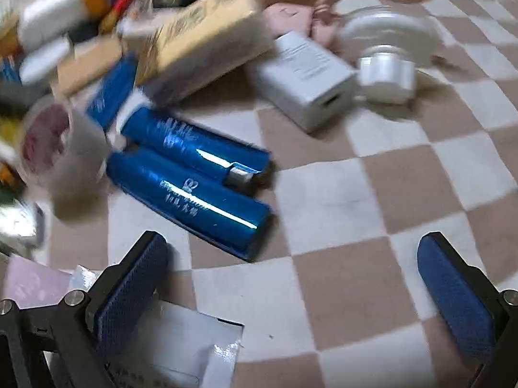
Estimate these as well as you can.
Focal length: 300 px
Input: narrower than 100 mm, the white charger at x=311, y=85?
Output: Yes.
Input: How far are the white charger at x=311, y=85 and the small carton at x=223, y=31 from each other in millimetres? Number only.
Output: 46
